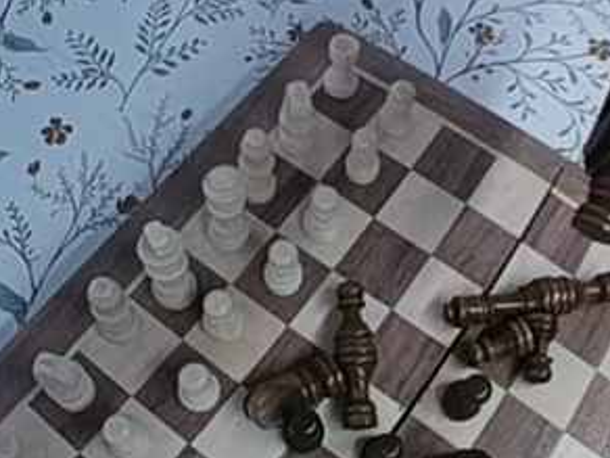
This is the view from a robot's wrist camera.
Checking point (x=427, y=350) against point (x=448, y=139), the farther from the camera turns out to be point (x=448, y=139).
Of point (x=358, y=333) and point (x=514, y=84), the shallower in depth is point (x=358, y=333).
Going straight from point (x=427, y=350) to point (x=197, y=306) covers 3.7 inches.
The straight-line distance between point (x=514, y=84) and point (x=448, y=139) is 3.1 inches.
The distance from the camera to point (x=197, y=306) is 11.3 inches.
